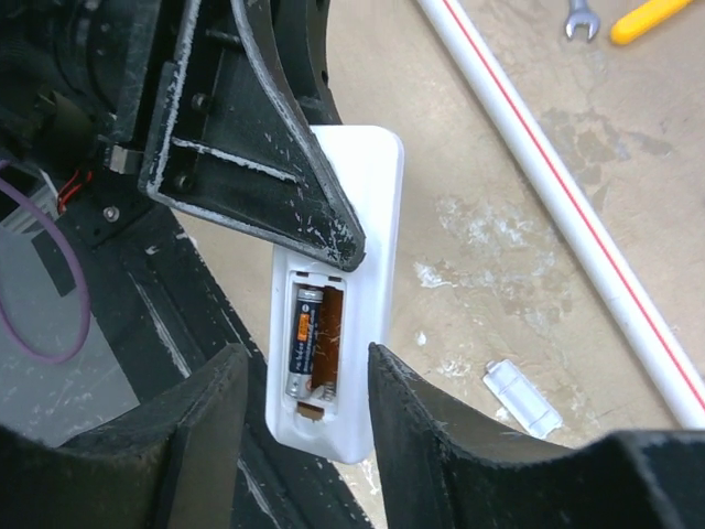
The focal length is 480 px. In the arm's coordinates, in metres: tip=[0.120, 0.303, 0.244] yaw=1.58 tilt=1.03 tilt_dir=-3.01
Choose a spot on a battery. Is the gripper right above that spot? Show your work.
Battery: at (304, 330)
Spot straight below the gripper: (326, 358)
Gap right in the picture ≈ -0.009 m
Gap up in the picture ≈ 0.012 m
Picture right, in the arm's axes = (cos(yaw), sin(yaw)) = (cos(1.58), sin(1.58)) = (-0.009, 1.000)
Picture up, in the arm's axes = (-sin(yaw), cos(yaw)) = (-1.000, -0.009)
Move = gap right * picture right + gap up * picture up = -0.009 * (-0.009, 1.000) + 0.012 * (-1.000, -0.009) = (-0.012, -0.009) m
Goal = tip + move = (0.120, 0.303) + (-0.012, -0.009) = (0.108, 0.294) m
Length of the move = sqrt((-0.012)^2 + (-0.009)^2) = 0.015 m
Lined up (within 0.02 m)? 0.015 < 0.02, so yes
